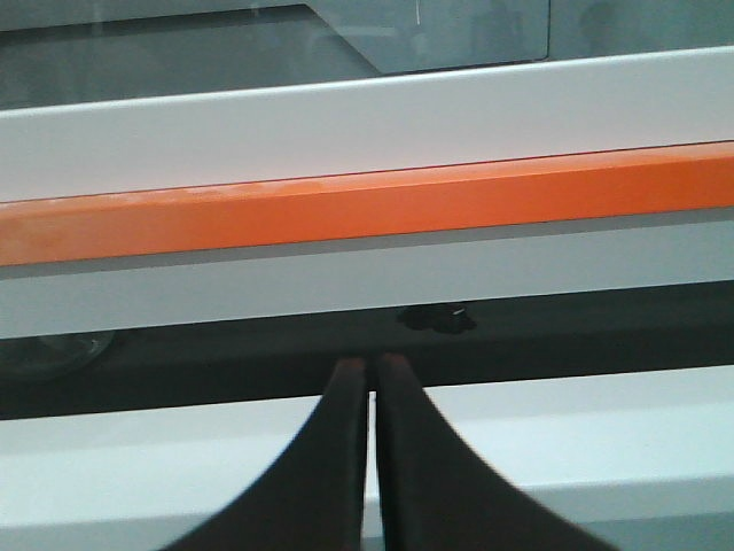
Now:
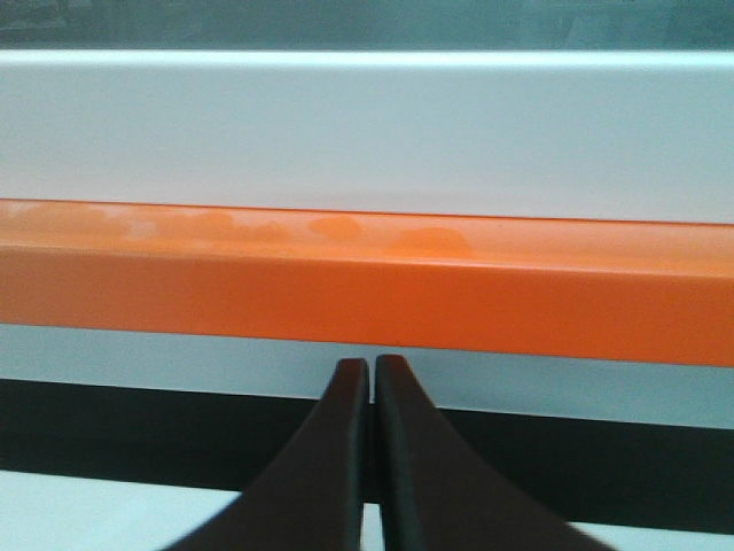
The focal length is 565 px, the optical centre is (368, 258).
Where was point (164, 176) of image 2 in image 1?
[144, 171]
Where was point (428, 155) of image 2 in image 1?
[291, 142]
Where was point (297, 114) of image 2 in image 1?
[217, 126]
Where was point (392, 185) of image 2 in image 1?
[275, 162]
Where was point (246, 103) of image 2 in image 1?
[189, 123]
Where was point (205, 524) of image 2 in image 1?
on the gripper
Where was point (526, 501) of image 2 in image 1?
on the gripper
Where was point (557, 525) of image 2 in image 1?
on the gripper
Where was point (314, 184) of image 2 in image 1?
[231, 166]
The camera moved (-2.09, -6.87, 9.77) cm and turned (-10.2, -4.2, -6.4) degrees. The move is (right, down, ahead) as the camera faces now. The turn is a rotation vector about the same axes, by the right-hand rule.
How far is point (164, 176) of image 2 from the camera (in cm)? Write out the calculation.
Match in image 1: (144, 171)
Lens distortion: small
Without the rotation = (144, 171) rotated by (10.2, 4.2, 6.4) degrees = (198, 45)
Disparity in y = 45 - 176 = -131 px
Pixels from centre = 45 - 258 = -213 px
Depth = (focal length · move down - pixels from centre · move ahead) / disparity = (565 · (-6.87) - (-213) · 9.77) / (-131) = (-3881.55 - (-2081.01)) / (-131) = -1800.54 / (-131) = 13.7 cm
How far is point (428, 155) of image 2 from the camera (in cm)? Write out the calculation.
Match in image 1: (291, 142)
Lens distortion: small
Without the rotation = (291, 142) rotated by (10.2, 4.2, 6.4) degrees = (350, 27)
Disparity in y = 27 - 155 = -128 px
Pixels from centre = 27 - 258 = -231 px
Depth = (focal length · move down - pixels from centre · move ahead) / disparity = (565 · (-6.87) - (-231) · 9.77) / (-128) = (-3881.55 - (-2256.87)) / (-128) = -1624.68 / (-128) = 12.7 cm
